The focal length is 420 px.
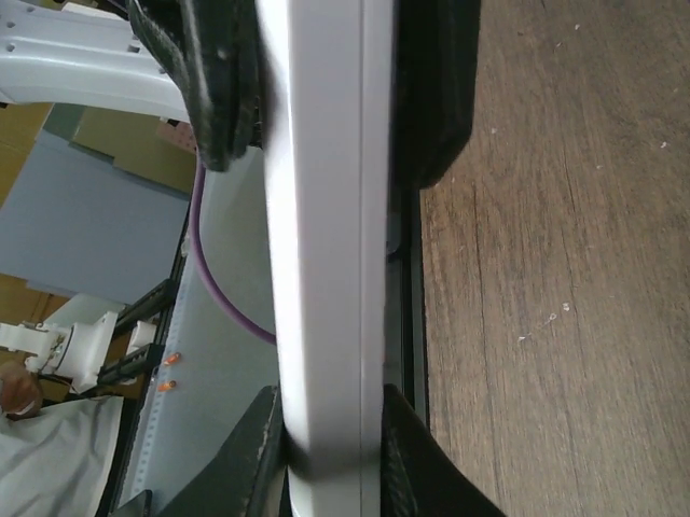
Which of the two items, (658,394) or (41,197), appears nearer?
(658,394)

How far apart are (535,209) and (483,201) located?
0.039 meters

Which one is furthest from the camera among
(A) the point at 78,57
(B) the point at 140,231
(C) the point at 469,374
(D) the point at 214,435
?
(B) the point at 140,231

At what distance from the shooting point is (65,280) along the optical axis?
61.94 inches

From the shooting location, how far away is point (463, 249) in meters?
0.281

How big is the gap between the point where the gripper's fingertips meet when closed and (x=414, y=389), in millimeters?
187

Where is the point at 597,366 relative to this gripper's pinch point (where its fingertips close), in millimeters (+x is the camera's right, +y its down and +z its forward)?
(118, 16, 100)

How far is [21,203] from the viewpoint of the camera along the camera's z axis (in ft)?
4.796

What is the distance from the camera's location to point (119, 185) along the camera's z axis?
1681 mm

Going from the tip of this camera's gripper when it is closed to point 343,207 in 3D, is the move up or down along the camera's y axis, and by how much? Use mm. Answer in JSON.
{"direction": "up", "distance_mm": 41}

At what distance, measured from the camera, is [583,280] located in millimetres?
214

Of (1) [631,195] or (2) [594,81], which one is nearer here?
(1) [631,195]

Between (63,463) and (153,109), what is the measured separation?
2.165 ft

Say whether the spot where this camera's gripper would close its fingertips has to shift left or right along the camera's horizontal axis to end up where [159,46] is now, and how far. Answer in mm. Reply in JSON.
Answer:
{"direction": "left", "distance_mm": 38}

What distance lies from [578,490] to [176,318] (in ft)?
2.042

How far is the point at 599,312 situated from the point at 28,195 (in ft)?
5.886

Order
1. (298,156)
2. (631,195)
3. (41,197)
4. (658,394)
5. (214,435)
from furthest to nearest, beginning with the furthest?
1. (41,197)
2. (214,435)
3. (631,195)
4. (658,394)
5. (298,156)

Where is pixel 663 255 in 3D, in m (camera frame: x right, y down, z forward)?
(0.147, -0.001, 0.190)

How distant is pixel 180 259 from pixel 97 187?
1.109 meters

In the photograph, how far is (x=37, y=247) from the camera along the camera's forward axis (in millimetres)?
1511

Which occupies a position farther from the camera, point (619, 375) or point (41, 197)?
point (41, 197)

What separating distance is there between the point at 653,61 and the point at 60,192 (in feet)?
5.911

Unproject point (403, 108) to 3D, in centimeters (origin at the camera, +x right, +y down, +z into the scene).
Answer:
(1.1, -2.6, 7.3)

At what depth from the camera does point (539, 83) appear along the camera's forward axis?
279mm

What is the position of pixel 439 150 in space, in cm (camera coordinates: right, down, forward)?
(1.5, -1.7, 6.4)

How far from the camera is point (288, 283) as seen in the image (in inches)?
2.37

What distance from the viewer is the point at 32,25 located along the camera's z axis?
29.3cm
